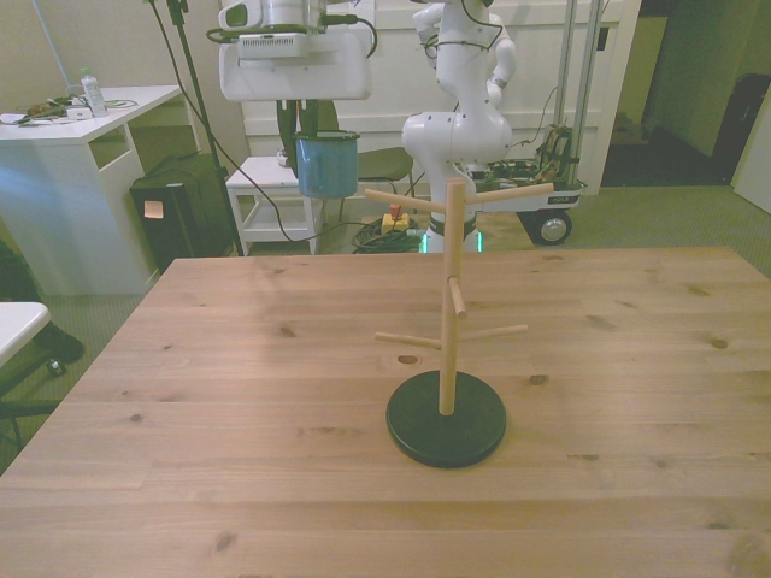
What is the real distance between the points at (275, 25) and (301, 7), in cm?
3.7
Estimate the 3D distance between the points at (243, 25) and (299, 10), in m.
0.075
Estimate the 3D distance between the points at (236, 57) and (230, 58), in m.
0.008
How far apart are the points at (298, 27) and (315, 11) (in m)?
0.028
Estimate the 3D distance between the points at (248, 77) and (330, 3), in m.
0.163
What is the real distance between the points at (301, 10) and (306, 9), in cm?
0.6
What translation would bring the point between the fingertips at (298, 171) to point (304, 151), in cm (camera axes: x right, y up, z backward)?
1.1, 2.3, 1.7
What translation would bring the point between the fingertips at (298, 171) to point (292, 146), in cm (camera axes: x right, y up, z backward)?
-0.4, 2.9, 2.0
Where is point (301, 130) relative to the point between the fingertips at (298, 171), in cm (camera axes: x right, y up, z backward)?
1.0, 4.6, 3.0
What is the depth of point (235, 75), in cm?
60.5
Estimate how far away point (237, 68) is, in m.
0.602
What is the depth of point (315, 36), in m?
0.566
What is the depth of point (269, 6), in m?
0.544
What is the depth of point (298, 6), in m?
0.543
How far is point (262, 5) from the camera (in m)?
0.548
